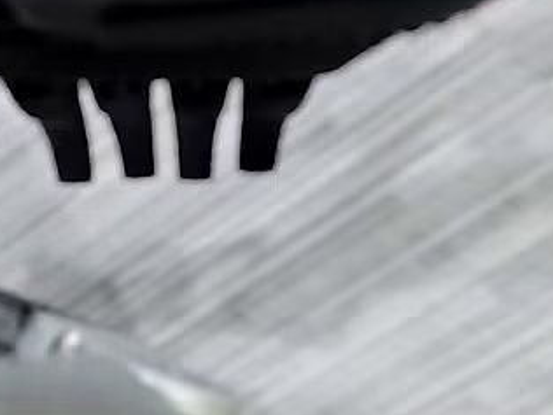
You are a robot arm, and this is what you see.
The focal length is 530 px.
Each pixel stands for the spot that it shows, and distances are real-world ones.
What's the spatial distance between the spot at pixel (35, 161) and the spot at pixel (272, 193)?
28.4 centimetres

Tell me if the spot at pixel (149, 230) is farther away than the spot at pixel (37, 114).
Yes

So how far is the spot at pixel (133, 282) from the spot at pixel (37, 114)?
49.4 centimetres

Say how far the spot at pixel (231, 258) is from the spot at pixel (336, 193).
13.5 centimetres

